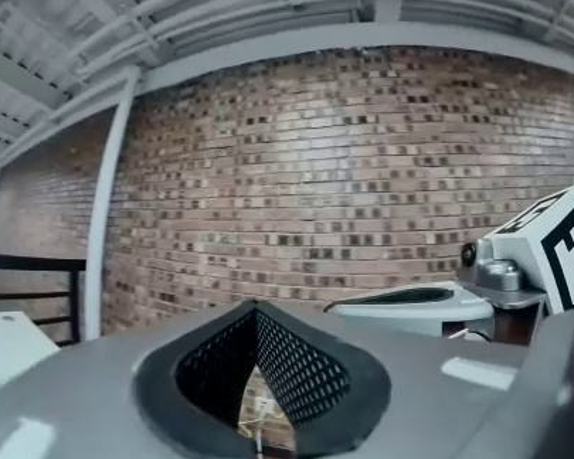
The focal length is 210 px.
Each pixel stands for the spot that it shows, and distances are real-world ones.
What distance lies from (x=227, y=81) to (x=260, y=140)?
56.1cm

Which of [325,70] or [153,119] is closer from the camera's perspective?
[325,70]

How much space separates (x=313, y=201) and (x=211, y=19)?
1385mm

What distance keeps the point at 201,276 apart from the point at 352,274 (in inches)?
29.75

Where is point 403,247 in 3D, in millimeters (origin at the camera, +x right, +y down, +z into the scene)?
(523, 89, 937)

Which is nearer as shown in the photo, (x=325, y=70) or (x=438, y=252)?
(x=438, y=252)

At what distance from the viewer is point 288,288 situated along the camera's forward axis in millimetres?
1014

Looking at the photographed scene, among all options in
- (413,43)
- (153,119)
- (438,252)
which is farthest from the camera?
(153,119)

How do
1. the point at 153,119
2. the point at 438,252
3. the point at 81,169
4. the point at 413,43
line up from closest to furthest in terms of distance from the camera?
the point at 438,252 < the point at 413,43 < the point at 153,119 < the point at 81,169

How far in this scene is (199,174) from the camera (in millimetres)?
1154

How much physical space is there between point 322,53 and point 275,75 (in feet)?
1.13

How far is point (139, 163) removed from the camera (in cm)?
125.3

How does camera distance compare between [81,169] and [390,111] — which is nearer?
[390,111]

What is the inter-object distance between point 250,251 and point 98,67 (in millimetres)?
2049

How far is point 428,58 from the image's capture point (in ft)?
3.20

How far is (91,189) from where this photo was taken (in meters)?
1.35

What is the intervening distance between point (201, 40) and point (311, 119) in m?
1.55

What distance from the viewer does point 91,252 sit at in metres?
1.05

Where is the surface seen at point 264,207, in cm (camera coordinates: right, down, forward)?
(-11.3, -11.0, 106.8)

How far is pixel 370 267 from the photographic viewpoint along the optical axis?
0.96m

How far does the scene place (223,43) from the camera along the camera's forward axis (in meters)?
1.49

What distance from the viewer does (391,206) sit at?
0.96 m

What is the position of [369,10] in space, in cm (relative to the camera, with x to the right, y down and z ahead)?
(69.6, -160.4, 109.9)
